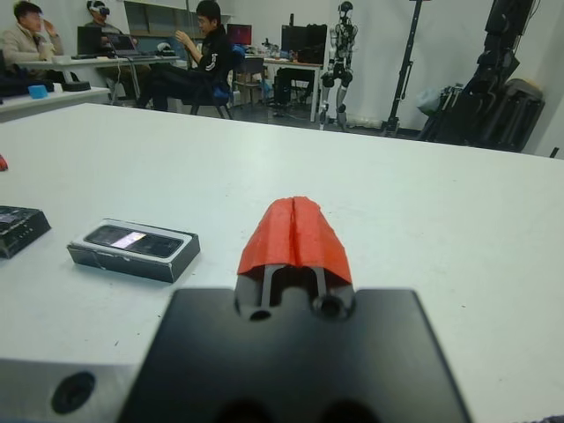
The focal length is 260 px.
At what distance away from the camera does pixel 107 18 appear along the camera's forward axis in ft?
10.49

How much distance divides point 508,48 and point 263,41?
336.8cm

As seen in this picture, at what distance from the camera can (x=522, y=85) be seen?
2251 mm

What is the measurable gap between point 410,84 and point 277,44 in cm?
199.1

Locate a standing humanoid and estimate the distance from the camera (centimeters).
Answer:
(339,40), 262.9 centimeters

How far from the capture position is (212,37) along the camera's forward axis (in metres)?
2.39

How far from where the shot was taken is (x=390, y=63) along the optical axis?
291.2cm

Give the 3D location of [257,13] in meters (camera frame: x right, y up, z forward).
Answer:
(-0.458, 2.998, 3.644)

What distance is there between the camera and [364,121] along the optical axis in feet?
10.83

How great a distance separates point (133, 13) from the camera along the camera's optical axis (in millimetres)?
3459

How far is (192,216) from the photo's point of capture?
32.5 centimetres

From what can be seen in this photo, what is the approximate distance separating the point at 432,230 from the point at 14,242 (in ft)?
1.47

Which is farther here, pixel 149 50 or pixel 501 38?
pixel 149 50

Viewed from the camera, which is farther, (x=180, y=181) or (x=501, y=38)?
(x=501, y=38)

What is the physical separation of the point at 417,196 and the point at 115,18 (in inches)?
180.08

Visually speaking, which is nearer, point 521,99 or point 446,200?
point 446,200

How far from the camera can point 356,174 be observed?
0.45 metres

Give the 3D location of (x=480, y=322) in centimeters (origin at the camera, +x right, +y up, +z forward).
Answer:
(15.9, -7.9, 21.8)
